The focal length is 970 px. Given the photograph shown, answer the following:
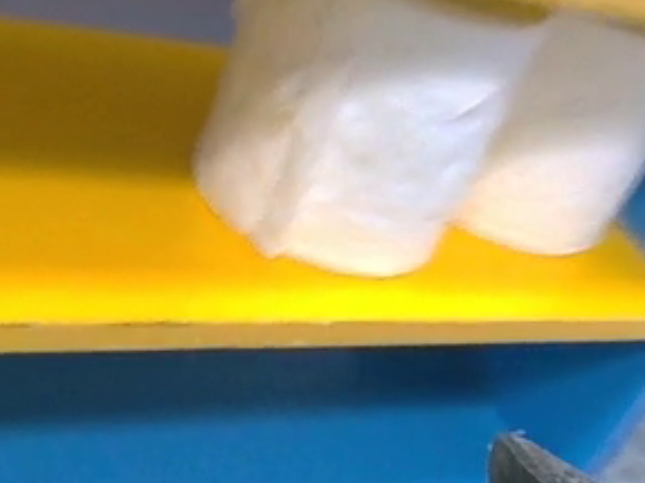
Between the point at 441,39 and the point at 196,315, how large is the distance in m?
0.115

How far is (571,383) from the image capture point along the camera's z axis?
50.6 centimetres

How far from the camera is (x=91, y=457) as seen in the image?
0.418 m

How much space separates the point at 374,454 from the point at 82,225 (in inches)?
8.75

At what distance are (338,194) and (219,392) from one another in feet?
0.589

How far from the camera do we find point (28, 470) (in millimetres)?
399

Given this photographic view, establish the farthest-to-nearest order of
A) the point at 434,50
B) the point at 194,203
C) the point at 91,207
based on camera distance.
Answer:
the point at 194,203 > the point at 91,207 > the point at 434,50

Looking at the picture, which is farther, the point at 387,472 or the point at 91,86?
the point at 387,472

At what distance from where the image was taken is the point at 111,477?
413 mm

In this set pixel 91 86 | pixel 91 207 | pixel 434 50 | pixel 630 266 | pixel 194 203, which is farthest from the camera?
pixel 630 266

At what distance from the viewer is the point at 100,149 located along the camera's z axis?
1.222 feet

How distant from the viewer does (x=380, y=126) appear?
0.326 m

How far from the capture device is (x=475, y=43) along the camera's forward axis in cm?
31.6

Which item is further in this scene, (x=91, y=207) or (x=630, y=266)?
(x=630, y=266)

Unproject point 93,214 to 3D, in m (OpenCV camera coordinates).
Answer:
(-0.080, -0.009, 0.336)

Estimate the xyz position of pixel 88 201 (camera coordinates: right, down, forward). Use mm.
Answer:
(-83, -14, 342)

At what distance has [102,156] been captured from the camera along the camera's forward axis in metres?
0.369

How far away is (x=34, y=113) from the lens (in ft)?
1.239

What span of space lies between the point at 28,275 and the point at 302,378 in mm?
240

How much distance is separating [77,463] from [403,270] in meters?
0.167

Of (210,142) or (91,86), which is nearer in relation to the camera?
(210,142)

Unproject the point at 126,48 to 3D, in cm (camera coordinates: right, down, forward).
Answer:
(-9.1, -8.8, 45.3)

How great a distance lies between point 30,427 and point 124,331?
0.487ft
